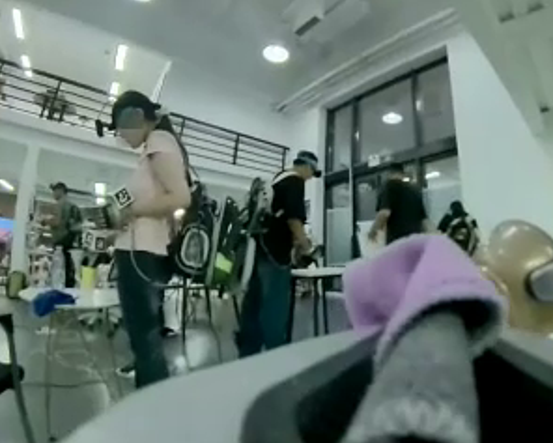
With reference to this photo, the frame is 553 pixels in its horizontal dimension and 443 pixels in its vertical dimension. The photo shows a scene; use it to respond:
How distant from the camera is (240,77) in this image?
7.180 meters

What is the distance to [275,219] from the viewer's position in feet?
7.703

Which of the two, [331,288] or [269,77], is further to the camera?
[269,77]

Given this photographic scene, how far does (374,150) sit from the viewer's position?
5538 millimetres

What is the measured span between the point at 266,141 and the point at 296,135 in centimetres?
79.2

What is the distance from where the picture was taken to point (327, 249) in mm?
6450

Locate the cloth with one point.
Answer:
[423, 357]

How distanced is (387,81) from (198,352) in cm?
573.9

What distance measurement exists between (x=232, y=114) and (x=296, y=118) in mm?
1673

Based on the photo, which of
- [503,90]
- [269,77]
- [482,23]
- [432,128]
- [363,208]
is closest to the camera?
[482,23]

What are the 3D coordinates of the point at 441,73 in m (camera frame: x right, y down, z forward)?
(2.831, -2.809, 4.189)

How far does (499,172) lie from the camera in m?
3.018

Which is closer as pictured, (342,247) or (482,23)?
(482,23)

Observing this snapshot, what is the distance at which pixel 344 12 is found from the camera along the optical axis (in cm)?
454.1

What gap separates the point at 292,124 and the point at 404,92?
11.484 ft

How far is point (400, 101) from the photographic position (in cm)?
503.0

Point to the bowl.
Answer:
[520, 268]

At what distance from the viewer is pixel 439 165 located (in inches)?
163.90

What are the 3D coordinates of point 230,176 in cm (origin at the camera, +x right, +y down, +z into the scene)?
(-105.1, -98.8, 684.7)
